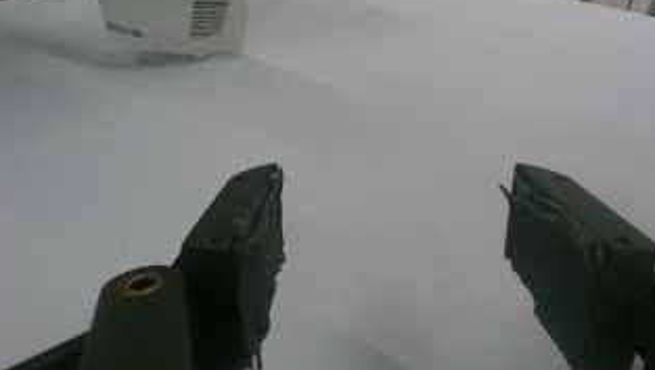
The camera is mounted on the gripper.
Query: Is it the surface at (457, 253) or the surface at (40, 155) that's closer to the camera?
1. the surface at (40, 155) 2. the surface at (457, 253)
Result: 2.
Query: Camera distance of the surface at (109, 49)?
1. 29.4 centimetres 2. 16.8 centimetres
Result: 1.
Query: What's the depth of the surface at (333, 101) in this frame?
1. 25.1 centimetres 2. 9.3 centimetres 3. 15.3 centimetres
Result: 1.
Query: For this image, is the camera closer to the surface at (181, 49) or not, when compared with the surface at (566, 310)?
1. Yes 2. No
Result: 2.
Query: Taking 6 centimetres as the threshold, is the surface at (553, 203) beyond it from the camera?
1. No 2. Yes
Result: 2.
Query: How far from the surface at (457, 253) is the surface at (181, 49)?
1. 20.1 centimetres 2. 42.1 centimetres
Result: 1.
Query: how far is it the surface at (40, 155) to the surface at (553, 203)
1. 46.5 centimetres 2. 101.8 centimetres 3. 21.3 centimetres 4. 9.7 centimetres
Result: 3.
